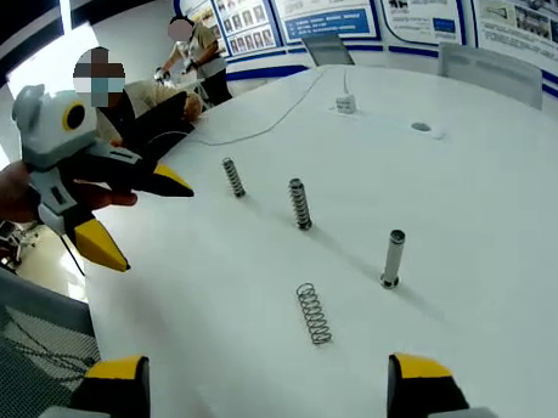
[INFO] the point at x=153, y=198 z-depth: 0.427 m
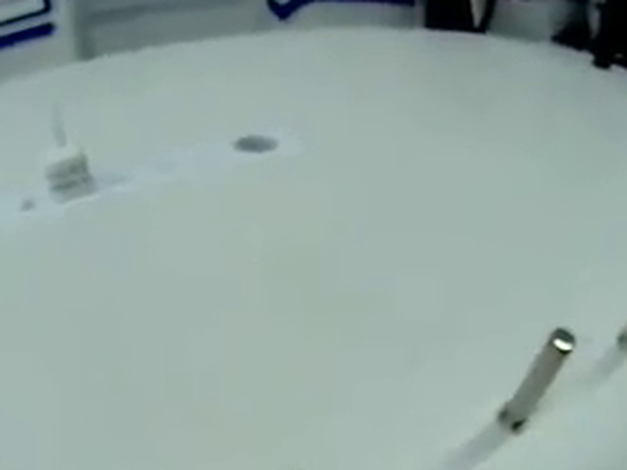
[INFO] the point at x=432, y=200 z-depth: 0.355 m
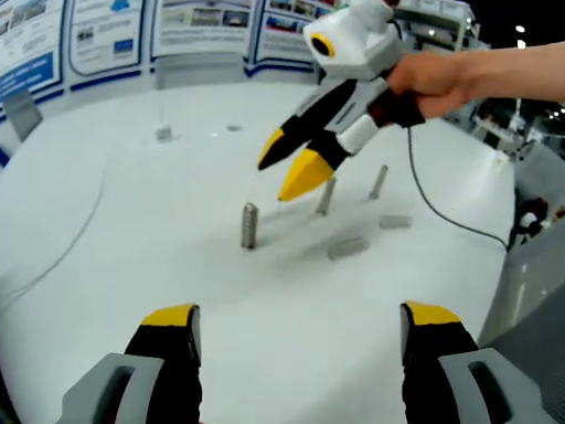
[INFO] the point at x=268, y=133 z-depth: 0.525 m
